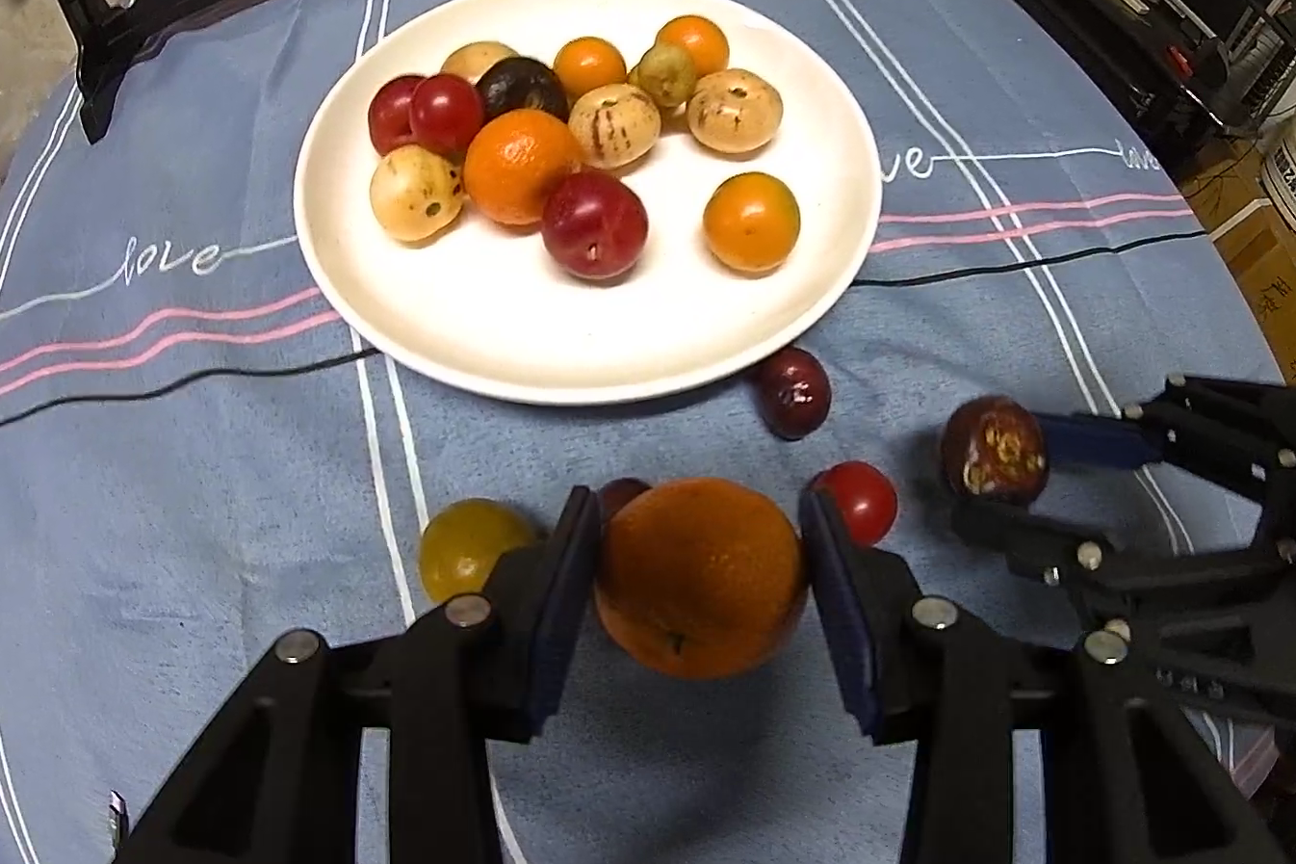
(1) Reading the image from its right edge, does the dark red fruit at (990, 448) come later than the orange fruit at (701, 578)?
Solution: no
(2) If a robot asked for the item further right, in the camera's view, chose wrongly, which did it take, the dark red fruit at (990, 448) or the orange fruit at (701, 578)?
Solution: the orange fruit
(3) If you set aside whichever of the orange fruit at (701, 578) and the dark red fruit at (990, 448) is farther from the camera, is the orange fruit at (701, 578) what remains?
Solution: yes
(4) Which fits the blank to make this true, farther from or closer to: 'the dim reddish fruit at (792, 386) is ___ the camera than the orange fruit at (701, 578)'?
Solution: farther from
